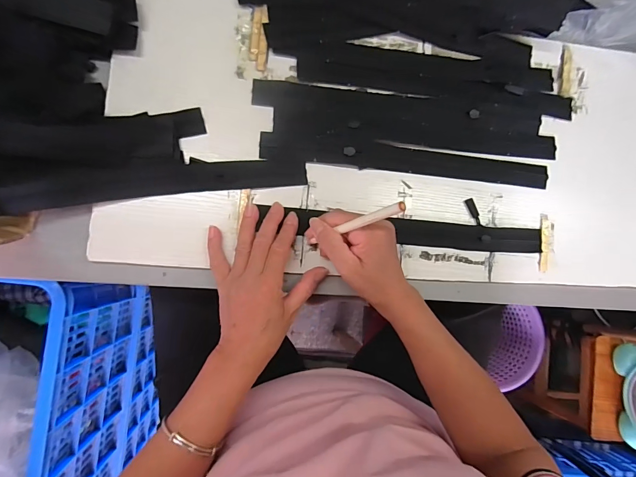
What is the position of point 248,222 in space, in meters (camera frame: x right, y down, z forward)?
(-0.073, -0.017, 0.381)

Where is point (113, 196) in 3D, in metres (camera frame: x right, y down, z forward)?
(-0.215, -0.044, 0.380)

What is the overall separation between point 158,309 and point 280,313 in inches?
9.33

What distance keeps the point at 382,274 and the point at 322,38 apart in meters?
0.284

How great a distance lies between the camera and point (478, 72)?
1.425 feet

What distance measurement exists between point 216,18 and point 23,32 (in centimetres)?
18.5

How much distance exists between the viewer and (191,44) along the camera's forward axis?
401 mm

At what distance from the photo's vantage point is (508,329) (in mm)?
979

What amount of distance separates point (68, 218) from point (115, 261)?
0.208 feet

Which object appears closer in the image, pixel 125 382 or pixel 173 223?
pixel 173 223

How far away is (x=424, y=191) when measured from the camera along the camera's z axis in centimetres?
42.3

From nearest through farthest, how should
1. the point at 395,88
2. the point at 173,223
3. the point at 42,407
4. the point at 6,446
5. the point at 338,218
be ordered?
1. the point at 338,218
2. the point at 173,223
3. the point at 395,88
4. the point at 42,407
5. the point at 6,446

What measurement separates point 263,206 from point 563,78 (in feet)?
1.359

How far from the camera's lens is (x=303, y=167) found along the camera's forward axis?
1.325 feet

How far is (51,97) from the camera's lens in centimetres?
36.3

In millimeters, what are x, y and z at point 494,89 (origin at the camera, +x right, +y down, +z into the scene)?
(217, -183, 433)

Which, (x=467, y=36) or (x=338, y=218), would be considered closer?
(x=338, y=218)

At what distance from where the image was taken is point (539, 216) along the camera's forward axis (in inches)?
17.06

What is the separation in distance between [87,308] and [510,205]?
2.138ft

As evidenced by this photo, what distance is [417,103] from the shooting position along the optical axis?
0.420 meters

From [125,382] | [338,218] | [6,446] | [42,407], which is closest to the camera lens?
[338,218]

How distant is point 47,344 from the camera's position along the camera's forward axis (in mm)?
487

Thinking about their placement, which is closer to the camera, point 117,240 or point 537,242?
point 117,240
